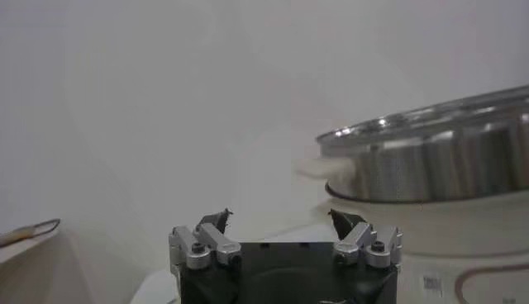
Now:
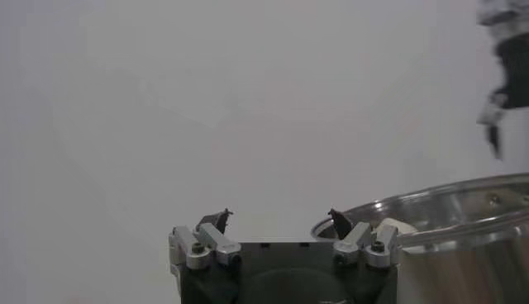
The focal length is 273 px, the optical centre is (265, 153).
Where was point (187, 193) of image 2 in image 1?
[189, 111]
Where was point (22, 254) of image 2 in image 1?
[31, 166]
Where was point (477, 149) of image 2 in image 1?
[482, 76]
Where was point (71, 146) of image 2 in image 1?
[64, 58]
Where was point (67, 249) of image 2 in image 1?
[74, 162]
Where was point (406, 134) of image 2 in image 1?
[413, 56]
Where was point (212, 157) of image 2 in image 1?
[213, 74]
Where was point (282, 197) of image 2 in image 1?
[284, 118]
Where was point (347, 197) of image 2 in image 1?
[348, 120]
